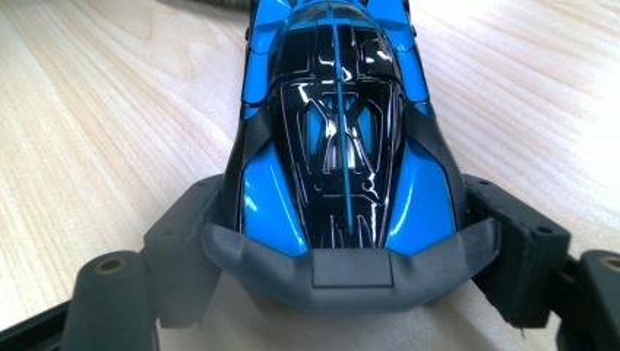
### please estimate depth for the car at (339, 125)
Somewhere near 8.0 centimetres.

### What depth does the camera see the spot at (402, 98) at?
It's 9.1 centimetres away.

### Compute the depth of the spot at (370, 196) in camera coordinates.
Maybe 7.1 centimetres.

